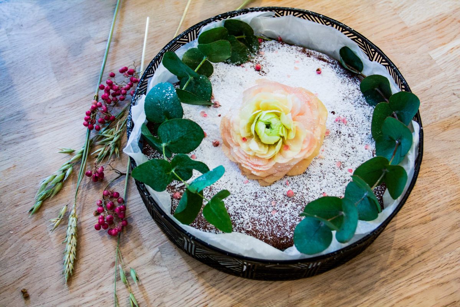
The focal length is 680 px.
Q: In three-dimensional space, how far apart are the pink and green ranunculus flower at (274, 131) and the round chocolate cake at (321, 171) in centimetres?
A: 6.8
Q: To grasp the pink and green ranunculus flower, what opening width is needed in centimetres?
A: 9.7
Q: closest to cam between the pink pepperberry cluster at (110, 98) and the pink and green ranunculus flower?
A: pink and green ranunculus flower
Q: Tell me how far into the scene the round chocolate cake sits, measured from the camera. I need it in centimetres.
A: 63.6
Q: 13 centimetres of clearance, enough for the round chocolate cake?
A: no
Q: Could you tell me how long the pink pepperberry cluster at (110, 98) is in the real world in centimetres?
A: 8.2
